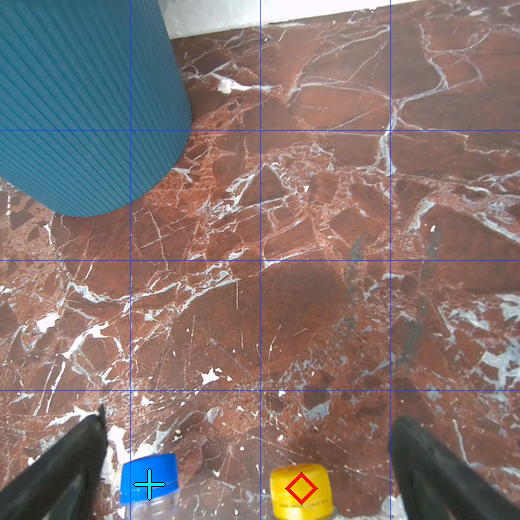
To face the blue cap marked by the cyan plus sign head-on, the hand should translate 5 cm to the left and 8 cm down.
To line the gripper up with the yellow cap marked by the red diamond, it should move 3 cm to the right and 6 cm down.
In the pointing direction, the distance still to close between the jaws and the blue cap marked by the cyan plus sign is 3 cm.
